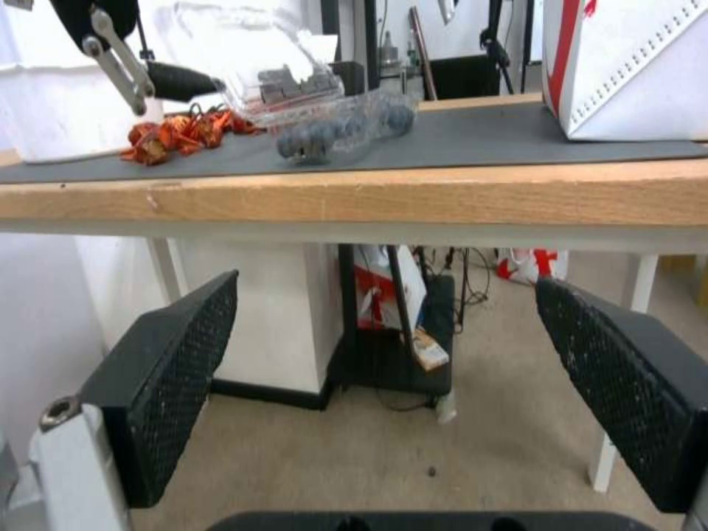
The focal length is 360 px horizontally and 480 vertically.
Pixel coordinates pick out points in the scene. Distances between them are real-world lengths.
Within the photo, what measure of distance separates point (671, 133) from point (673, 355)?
25.6 cm

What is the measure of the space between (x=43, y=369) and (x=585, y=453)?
1.770 meters

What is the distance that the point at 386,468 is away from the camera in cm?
103.9

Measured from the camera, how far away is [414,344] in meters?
1.294

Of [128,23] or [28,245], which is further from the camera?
[28,245]

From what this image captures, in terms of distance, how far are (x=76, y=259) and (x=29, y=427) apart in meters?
0.445

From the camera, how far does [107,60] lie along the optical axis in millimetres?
231

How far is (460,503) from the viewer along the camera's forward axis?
0.946m

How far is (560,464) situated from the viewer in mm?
1011

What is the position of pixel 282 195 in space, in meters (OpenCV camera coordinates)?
(-0.056, -0.041, 0.268)

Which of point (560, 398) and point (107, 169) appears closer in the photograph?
point (107, 169)

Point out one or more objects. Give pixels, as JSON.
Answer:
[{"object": "container", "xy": [339, 129]}]

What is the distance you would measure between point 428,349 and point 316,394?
41.3 centimetres

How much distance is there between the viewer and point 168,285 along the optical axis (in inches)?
45.35

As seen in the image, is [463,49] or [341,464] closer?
[341,464]

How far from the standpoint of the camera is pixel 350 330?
1.320 m

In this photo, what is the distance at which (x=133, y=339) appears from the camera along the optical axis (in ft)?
0.276

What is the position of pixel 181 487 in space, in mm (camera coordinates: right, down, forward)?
(-521, 487, 1056)
